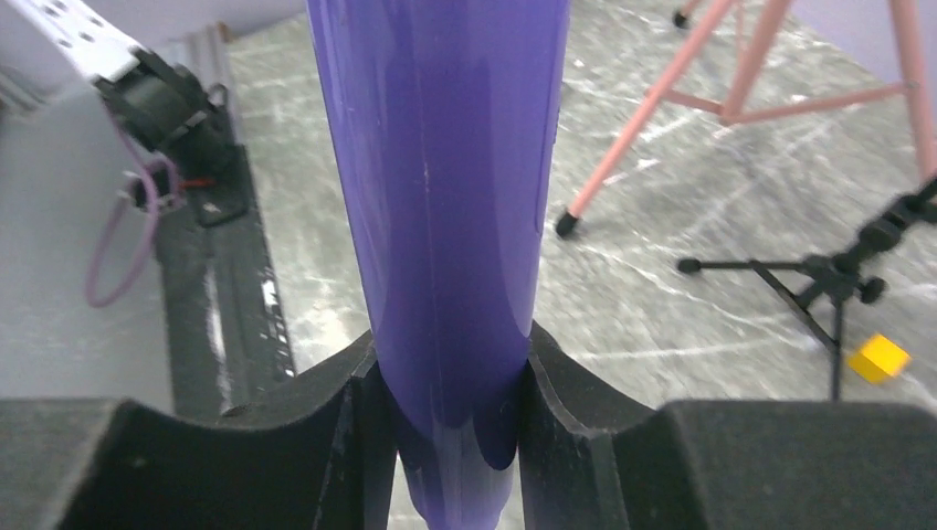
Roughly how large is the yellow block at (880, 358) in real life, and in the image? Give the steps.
Real size: about 3.5 cm
Edge pixels: (863, 378), (893, 344)
Size in pixels = sqrt((893 - 863)^2 + (378 - 344)^2) = 45 px
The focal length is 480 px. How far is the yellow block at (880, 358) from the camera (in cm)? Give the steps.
Depth = focal length * real size / size in pixels = 480 * 3.5 / 45 = 37.3 cm
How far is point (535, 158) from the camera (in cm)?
6.9
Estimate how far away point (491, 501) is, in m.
0.120
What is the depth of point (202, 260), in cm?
53.4
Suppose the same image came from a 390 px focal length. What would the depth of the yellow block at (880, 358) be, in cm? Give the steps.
Depth = focal length * real size / size in pixels = 390 * 3.5 / 45 = 30.3 cm
